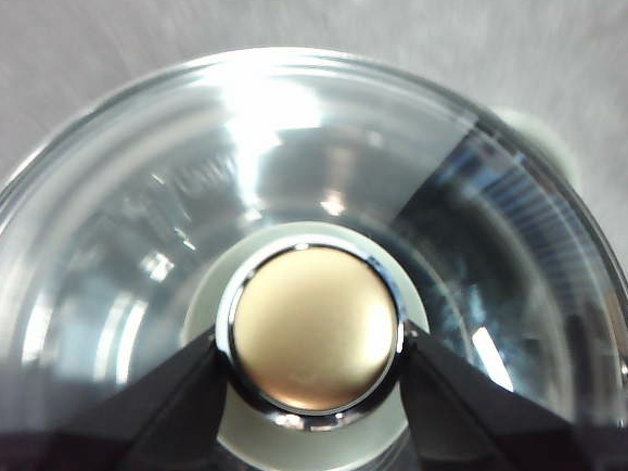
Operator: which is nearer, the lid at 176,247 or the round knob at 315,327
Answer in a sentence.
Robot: Between the round knob at 315,327 and the lid at 176,247, the nearer to the camera turns out to be the round knob.
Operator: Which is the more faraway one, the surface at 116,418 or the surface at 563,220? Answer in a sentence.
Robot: In terms of distance to the camera, between the surface at 116,418 and the surface at 563,220 the larger belongs to the surface at 563,220.
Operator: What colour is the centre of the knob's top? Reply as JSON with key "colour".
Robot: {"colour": "gold"}
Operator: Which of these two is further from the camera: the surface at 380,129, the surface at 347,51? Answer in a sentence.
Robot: Ranking the surface at 380,129 and the surface at 347,51 by depth, the farther comes out as the surface at 347,51.
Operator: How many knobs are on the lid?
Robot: There is one knob on the lid.
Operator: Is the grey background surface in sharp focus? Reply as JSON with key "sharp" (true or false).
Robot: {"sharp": false}
